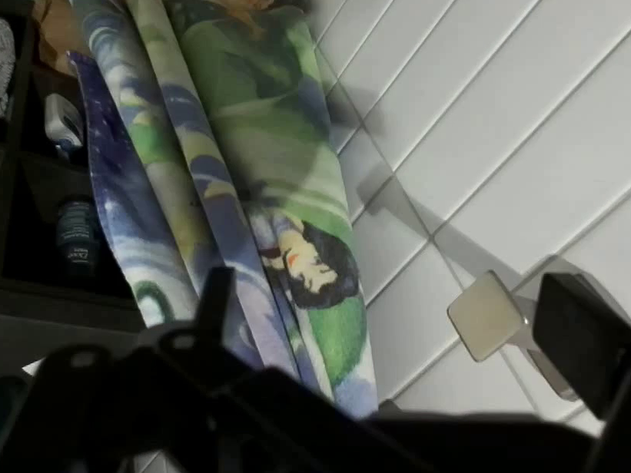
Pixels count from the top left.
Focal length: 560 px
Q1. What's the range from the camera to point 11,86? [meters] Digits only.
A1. 0.933

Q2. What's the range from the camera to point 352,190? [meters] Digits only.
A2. 0.502

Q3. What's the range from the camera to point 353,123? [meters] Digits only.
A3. 0.524

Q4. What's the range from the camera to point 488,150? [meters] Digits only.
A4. 0.388

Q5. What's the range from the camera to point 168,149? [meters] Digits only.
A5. 0.480

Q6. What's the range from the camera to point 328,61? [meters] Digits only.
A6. 0.584

